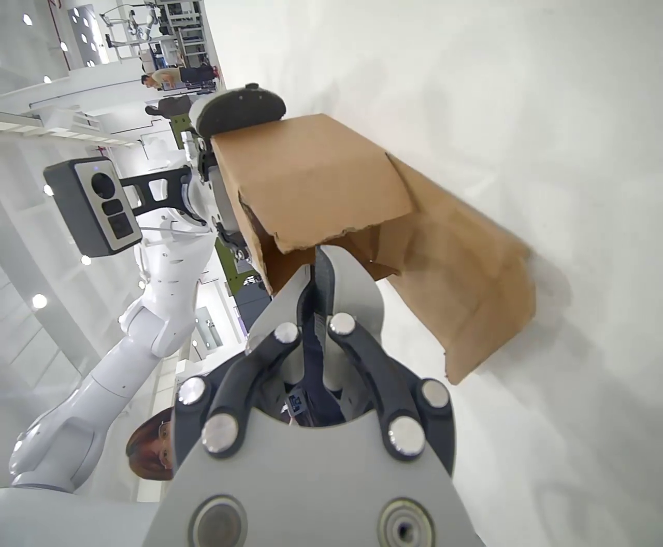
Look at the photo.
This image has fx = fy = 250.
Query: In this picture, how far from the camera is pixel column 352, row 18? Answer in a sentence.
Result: That's 11 cm.
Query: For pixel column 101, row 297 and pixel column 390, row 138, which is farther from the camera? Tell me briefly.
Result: Probably pixel column 101, row 297.
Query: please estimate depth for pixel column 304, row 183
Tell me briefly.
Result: Roughly 11 cm from the viewpoint.
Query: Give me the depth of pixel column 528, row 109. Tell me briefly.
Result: Looks like 6 cm.
